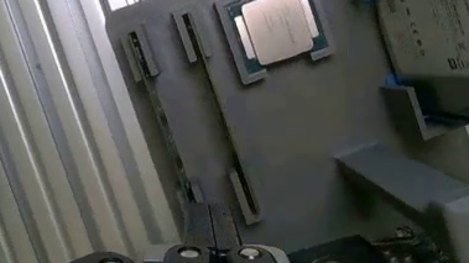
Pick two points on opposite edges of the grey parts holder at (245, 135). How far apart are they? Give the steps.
True span ≈ 16.9 cm
Edge pixels: (153, 155), (389, 73)
Apparent span = √((389 - 153)² + (155 - 73)²) = 250 px
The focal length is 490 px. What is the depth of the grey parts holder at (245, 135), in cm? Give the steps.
Distance from the camera = focal length × true span / apparent span = 490 × 16.9 / 250 = 33.1 cm
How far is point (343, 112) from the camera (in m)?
0.33
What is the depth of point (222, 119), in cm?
32.0
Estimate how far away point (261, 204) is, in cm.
31.2
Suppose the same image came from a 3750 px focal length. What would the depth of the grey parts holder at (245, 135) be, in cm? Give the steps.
Distance from the camera = focal length × true span / apparent span = 3750 × 16.9 / 250 = 253.5 cm
